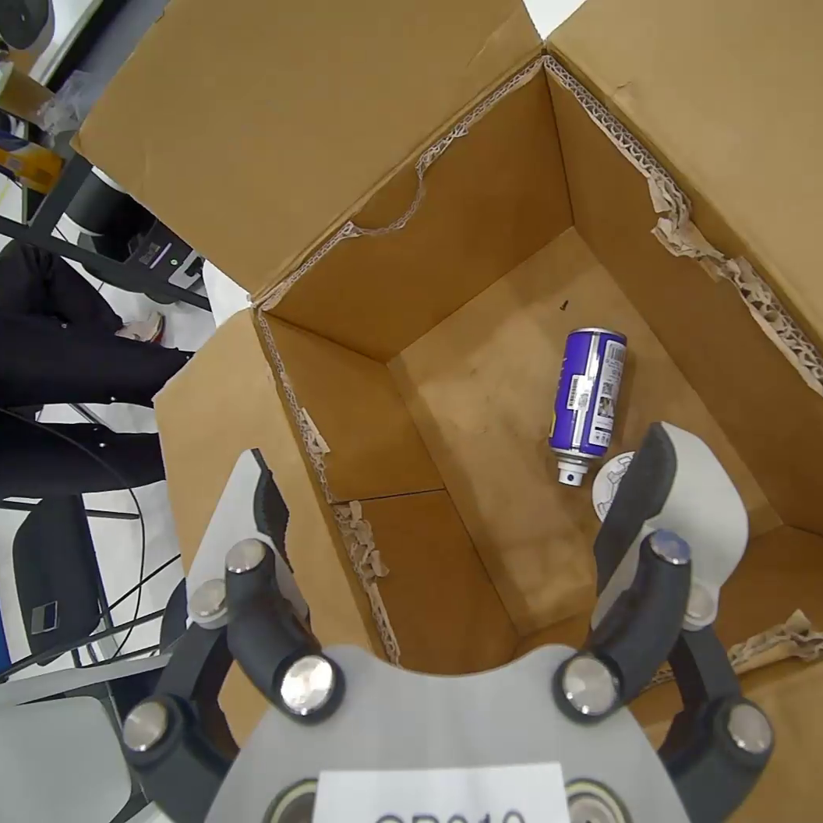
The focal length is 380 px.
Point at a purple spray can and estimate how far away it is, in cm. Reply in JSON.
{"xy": [587, 389], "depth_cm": 27.2}
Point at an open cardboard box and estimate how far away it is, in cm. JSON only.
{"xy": [290, 118], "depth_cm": 19.5}
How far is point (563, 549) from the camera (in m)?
0.304
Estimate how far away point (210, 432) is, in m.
0.251
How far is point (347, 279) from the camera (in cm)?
27.5
